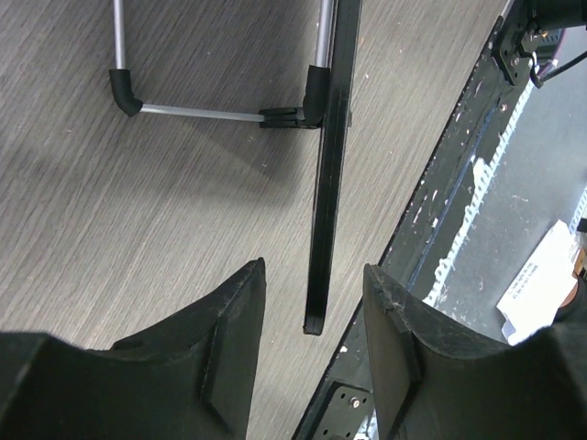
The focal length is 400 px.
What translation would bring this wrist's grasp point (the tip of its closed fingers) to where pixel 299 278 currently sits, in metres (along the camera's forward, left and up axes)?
(0.201, 0.001, -0.033)

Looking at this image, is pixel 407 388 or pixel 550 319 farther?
pixel 550 319

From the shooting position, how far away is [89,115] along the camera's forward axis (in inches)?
9.05

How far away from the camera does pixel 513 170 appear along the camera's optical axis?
1.774 feet

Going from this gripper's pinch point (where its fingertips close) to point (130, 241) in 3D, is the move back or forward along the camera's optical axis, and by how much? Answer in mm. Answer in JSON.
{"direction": "forward", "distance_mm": 109}

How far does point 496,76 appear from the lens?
1.524 ft

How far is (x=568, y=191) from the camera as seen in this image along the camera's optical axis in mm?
687

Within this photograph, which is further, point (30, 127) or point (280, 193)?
point (280, 193)

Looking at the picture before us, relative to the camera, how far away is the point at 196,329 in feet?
0.274

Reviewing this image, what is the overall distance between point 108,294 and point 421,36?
0.349 meters

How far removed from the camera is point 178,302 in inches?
11.27

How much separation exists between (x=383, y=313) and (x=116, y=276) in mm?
212

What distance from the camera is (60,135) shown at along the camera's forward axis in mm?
224

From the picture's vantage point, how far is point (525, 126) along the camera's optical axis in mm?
535

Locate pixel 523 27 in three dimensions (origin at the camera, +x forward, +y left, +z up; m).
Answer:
(0.462, -0.280, 0.235)

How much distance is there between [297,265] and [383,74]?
18.9 centimetres

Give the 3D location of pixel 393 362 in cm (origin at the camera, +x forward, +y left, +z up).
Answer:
(8.3, -2.1, -3.0)

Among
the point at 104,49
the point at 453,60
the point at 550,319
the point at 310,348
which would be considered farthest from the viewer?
the point at 550,319

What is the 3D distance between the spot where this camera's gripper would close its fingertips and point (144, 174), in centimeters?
15.3

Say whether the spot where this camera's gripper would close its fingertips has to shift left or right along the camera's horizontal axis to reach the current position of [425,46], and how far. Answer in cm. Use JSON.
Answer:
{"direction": "right", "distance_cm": 12.2}

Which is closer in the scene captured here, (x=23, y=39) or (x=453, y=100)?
(x=23, y=39)

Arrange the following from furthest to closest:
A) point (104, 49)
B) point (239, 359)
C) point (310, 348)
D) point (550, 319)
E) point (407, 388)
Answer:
point (550, 319), point (310, 348), point (104, 49), point (239, 359), point (407, 388)

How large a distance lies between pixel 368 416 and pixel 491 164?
13.66 inches

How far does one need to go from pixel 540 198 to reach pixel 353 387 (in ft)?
1.478

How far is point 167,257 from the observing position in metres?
0.274

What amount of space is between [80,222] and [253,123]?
13.0cm

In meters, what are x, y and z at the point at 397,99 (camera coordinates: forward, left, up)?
(0.374, -0.100, 0.115)
